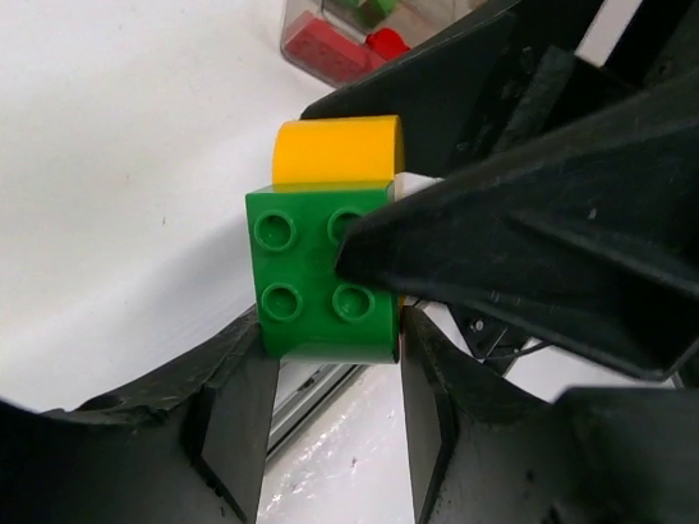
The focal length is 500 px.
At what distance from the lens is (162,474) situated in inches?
2.41

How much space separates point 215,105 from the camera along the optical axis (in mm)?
365

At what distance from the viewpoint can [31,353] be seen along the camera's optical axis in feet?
0.873

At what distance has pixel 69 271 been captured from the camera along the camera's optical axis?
28.5cm

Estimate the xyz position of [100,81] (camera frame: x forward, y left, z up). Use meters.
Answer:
(0.315, 0.157, 0.114)

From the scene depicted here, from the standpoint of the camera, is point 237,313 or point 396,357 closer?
point 396,357

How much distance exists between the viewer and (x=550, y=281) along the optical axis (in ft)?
0.346

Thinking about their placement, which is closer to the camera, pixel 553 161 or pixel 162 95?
pixel 553 161

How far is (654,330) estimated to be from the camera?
112 millimetres

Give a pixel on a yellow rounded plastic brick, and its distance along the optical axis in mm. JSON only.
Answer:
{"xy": [336, 151], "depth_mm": 119}

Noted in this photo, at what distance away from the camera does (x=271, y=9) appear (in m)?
0.417

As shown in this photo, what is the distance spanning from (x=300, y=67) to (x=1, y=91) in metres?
0.219

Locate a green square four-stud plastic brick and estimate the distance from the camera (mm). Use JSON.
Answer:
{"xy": [313, 286], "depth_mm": 118}

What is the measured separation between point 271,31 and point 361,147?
34.2cm

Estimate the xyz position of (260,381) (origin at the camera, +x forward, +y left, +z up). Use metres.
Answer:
(0.117, 0.021, -0.028)

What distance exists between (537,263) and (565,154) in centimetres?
2.4

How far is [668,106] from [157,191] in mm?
302

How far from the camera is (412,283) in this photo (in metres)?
0.099

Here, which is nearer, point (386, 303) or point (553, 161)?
point (553, 161)
